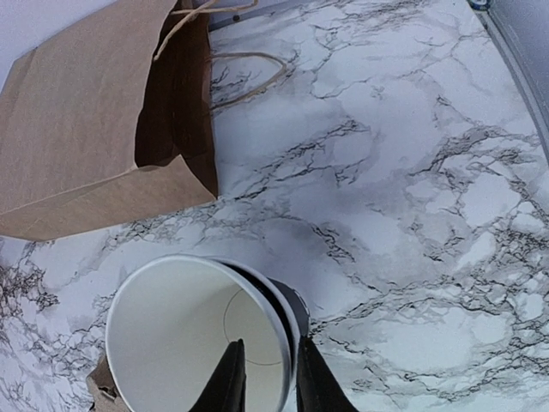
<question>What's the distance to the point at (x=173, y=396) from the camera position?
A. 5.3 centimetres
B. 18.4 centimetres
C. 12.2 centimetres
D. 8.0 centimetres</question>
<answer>C</answer>
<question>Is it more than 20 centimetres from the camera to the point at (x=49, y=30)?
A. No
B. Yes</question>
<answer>B</answer>
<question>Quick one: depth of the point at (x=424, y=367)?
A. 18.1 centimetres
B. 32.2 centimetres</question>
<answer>A</answer>
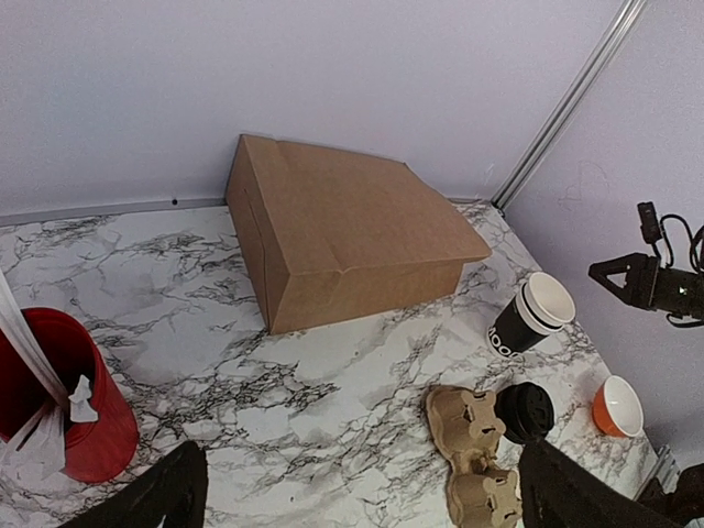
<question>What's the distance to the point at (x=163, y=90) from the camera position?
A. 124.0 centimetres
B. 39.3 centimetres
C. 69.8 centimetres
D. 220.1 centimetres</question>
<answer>B</answer>
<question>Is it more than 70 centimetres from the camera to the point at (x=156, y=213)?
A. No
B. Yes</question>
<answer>A</answer>
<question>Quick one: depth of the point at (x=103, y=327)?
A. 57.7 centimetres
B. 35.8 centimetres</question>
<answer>B</answer>
